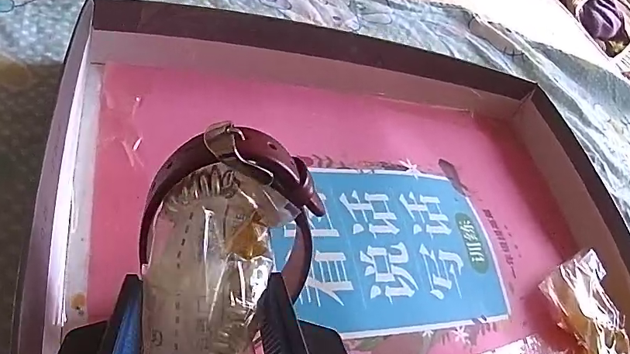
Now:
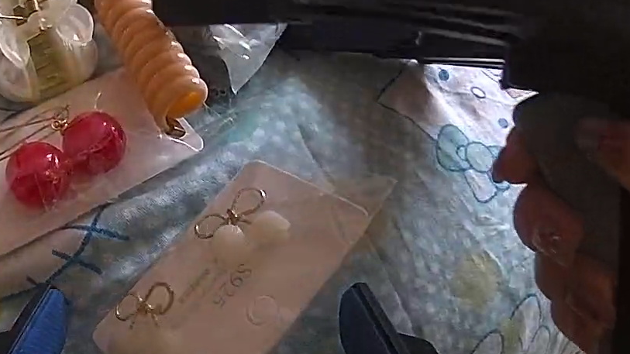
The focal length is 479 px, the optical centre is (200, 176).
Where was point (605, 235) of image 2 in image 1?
out of view
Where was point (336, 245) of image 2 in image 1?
out of view
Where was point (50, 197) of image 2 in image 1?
out of view
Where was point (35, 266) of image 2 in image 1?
out of view
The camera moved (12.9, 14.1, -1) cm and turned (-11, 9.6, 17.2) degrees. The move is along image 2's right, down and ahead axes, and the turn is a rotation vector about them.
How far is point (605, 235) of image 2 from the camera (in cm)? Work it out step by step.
Match in image 1: out of view, so can't triangulate
Depth by eye ≈ 8.5 cm
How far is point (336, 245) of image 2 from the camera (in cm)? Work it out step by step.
Match in image 1: out of view, so can't triangulate
Depth by eye ≈ 12.8 cm
